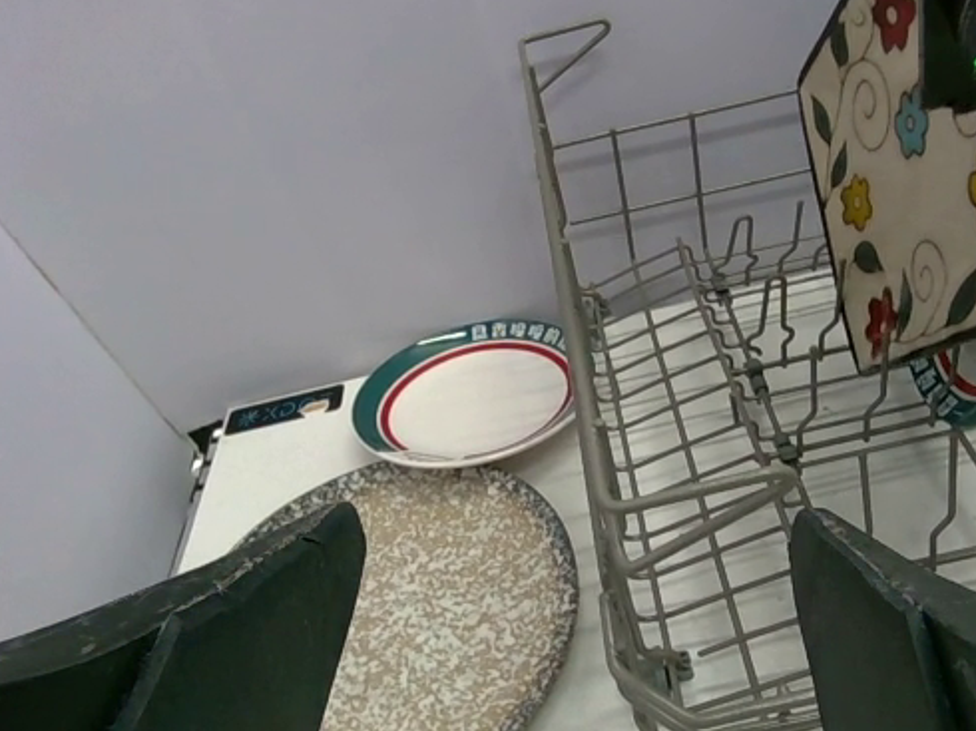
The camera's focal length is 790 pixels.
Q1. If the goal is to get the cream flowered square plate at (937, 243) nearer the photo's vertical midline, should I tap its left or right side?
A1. Right.

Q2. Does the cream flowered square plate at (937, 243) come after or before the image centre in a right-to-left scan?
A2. Before.

